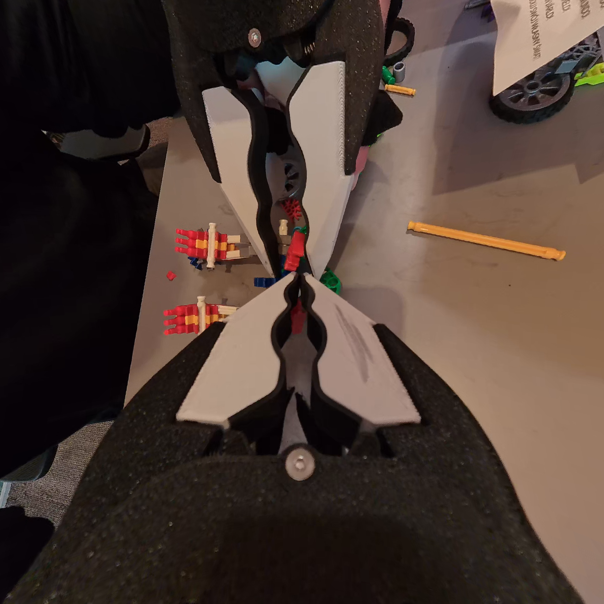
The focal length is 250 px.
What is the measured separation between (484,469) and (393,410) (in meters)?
0.021

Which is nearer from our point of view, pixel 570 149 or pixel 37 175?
pixel 570 149

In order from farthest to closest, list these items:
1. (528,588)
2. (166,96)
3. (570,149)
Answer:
(166,96)
(570,149)
(528,588)

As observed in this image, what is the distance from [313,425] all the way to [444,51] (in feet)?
0.995

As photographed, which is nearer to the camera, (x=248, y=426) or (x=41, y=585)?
(x=41, y=585)

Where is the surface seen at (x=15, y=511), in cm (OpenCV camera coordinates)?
(-23.5, 17.2, 20.8)

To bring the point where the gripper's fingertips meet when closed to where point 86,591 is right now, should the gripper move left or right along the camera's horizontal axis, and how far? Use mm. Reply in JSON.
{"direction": "left", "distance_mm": 32}

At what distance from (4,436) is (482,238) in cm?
39.3

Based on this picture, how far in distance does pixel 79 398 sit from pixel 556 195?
1.431 ft

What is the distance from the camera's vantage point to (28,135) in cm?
23.9

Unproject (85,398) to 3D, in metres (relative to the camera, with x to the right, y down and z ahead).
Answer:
(-0.232, 0.104, 0.272)

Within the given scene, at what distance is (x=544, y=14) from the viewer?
8.5cm

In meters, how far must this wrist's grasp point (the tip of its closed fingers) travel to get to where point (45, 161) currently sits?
0.296

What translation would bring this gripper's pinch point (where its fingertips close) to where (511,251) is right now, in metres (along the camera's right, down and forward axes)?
(0.129, -0.017, 0.004)

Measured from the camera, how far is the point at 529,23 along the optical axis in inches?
3.48

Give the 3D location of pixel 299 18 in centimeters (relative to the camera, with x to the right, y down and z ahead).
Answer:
(-0.1, -10.5, 9.3)

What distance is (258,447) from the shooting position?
17.6 cm

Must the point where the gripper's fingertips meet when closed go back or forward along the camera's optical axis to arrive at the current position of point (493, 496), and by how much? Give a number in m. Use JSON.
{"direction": "back", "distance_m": 0.102}

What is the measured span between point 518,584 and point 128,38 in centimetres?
37.8

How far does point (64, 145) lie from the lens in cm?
48.9

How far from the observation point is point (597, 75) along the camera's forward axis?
15.9 centimetres

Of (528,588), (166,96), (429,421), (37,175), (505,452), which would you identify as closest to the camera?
(528,588)

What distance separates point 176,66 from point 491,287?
207 millimetres

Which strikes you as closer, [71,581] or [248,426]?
[71,581]

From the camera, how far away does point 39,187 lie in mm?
232

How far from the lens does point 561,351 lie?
13.9 centimetres

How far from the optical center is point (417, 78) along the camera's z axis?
0.669 feet
